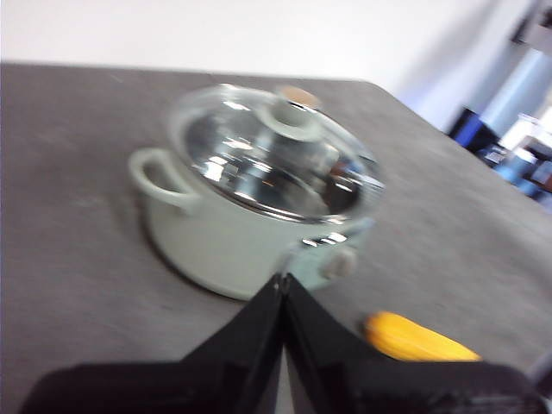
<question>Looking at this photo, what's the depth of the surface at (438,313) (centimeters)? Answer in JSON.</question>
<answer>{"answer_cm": 50.0}</answer>
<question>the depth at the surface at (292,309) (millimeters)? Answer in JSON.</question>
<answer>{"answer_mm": 102}</answer>
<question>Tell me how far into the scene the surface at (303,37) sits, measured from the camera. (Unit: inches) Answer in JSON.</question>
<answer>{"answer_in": 35.6}</answer>
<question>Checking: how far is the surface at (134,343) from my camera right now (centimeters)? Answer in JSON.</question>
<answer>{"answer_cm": 34.6}</answer>
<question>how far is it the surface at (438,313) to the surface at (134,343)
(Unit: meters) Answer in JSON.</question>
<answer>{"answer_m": 0.363}</answer>
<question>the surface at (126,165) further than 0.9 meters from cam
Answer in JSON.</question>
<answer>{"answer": false}</answer>
